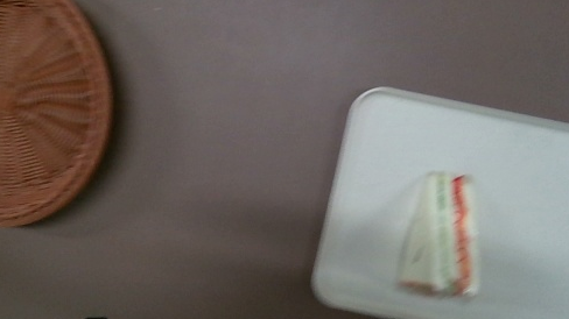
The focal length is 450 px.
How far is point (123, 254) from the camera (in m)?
0.57
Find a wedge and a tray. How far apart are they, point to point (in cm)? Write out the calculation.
Wedge: at (438, 236), depth ≈ 49.6 cm
Tray: at (568, 176), depth ≈ 51.3 cm
Gap in the image plane ≈ 16.8 cm
Depth gap = 51.3 - 49.6 = 1.7 cm
Total distance = √(gap in the image plane² + depth gap²) = √(16.8² + 1.7²) = 16.9 cm
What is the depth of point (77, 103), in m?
0.53
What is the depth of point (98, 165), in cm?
55.0
